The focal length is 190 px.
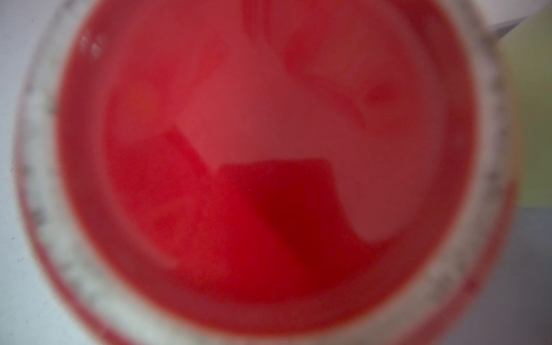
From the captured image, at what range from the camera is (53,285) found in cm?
11.8

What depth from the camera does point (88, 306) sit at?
0.11 meters

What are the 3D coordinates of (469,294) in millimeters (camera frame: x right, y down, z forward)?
(102, 57, 95)

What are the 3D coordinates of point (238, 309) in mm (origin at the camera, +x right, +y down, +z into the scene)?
(-14, 68, 102)

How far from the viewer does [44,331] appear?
0.373 ft

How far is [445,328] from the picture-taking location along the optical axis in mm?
93

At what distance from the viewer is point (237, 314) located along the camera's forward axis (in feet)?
0.33

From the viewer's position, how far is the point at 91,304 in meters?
0.11

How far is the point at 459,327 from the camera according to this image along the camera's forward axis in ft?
0.31

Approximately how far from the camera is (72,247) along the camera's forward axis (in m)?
0.12

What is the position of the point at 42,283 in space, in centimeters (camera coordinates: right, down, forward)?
(-13.8, 6.5, 11.9)

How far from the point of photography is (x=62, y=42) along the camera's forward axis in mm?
159
